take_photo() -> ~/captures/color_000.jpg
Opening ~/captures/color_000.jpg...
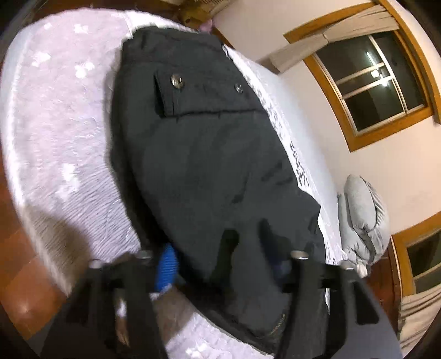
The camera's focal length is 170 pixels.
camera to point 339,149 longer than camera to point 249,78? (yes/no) Yes
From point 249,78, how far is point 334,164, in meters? About 1.87 metres apart.
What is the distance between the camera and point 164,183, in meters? The camera is 0.11 metres from point 164,183.
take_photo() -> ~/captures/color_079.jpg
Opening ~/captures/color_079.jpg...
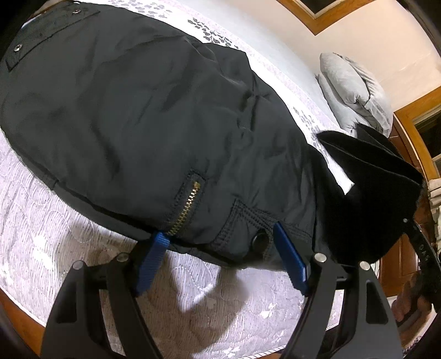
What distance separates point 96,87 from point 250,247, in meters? Somewhere around 0.18 metres.
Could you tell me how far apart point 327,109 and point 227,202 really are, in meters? Roughly 0.97 metres.
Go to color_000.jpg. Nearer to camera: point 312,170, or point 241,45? Point 312,170 is nearer.
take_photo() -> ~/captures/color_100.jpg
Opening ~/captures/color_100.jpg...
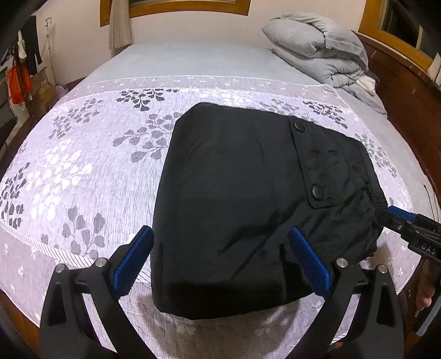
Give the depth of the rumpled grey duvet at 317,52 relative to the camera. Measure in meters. 0.65 metres, roughly.
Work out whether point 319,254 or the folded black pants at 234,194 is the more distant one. The folded black pants at 234,194, it's more distant.
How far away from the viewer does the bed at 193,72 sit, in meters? Close to 0.56 metres.
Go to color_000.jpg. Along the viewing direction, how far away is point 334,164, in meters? About 1.78 metres.
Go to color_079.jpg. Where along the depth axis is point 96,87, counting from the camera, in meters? 0.09 metres from the camera.
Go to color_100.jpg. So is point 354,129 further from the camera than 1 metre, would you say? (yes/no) No
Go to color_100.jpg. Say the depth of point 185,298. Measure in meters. Close to 0.10 metres.
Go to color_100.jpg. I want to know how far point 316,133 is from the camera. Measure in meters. 0.19 metres or so.
